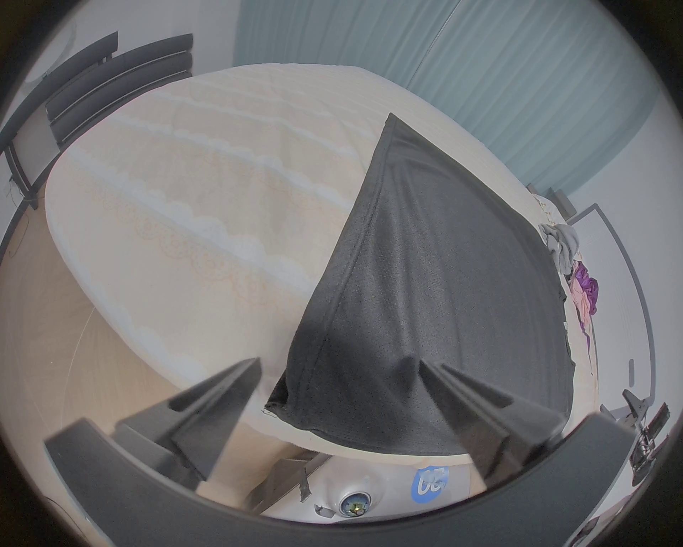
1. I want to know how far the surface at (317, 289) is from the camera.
10.9 centimeters.
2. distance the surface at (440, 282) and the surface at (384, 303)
6.0 centimeters.
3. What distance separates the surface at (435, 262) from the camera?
14.6 centimeters.
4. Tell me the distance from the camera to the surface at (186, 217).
9.6 centimeters.
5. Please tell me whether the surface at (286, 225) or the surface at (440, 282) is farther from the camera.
The surface at (440, 282).
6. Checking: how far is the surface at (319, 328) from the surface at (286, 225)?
6.9 centimeters.
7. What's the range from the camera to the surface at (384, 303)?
11.7 centimeters.
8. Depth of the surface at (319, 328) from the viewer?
9.9 centimeters.
